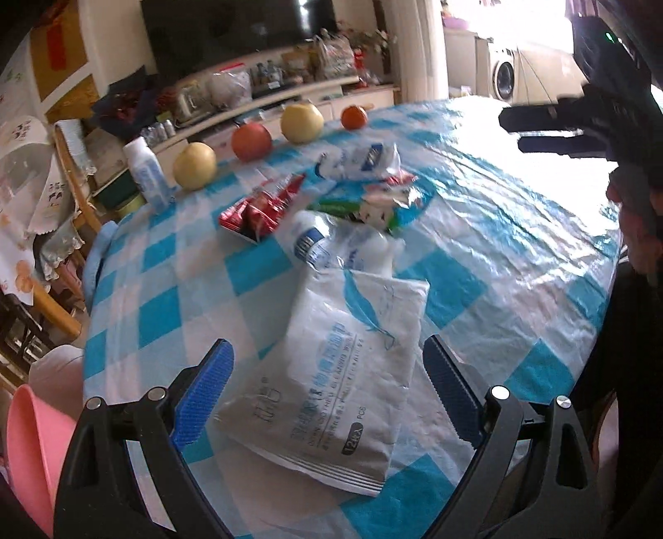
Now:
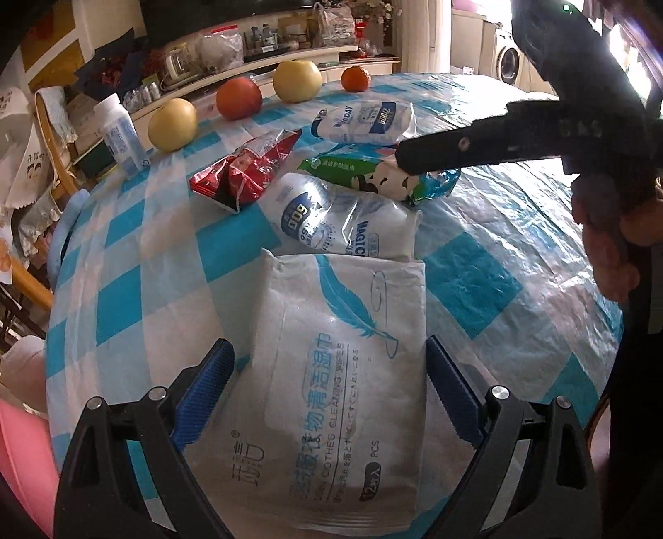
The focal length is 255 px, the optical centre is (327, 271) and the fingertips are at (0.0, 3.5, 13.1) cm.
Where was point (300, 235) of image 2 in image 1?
[307, 260]
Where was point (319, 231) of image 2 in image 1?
[321, 257]
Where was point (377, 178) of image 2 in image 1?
[363, 214]
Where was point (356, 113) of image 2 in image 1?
[350, 155]
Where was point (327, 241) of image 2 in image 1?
[326, 265]
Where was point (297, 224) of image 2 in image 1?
[305, 252]
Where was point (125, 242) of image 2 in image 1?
[161, 267]
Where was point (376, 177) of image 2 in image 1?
[362, 213]
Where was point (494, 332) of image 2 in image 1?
[460, 323]
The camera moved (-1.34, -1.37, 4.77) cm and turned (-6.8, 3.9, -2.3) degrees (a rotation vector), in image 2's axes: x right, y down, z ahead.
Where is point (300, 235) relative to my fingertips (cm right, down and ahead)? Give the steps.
Match in image 1: (307, 260)
Lens distortion: too large to triangulate
Depth by eye ≈ 14.2 cm
Right of the camera = (x - centre x) * depth / focal length = (300 - 327) * 14.2 / 255 = -1.5 cm
Down from the camera = (y - centre y) * depth / focal length = (235 - 271) * 14.2 / 255 = -2.0 cm
From the fingertips = (right, down, depth) - fingertips = (-1.5, -2.0, 14.2) - (0.0, 3.5, 13.1) = (-1.5, -5.5, 1.1) cm
Between the fingers? no
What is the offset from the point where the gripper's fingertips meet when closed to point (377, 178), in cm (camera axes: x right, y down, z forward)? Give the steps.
Match in image 1: (363, 214)
Lens distortion: small
Without the rotation = (363, 214) rotated by (6.8, -3.9, 2.3) degrees = (349, 183)
Shift in x = 349 - 377 = -28 px
Pixels from centre = 349 - 327 = 22 px
Depth = (focal length * move right - pixels from centre * move ahead) / shift = (255 * (-1.34) - 22 * 4.77) / (-28) = (-341.7 - 104.94) / (-28) = -446.64 / (-28) = 16.0 cm
Right of the camera ≈ 3.4 cm
Down from the camera ≈ -6.2 cm
From the fingertips = (right, down, depth) - fingertips = (3.4, -6.2, 16.0) - (0.0, 3.5, 13.1) = (3.4, -9.7, 2.9) cm
Between the fingers? no
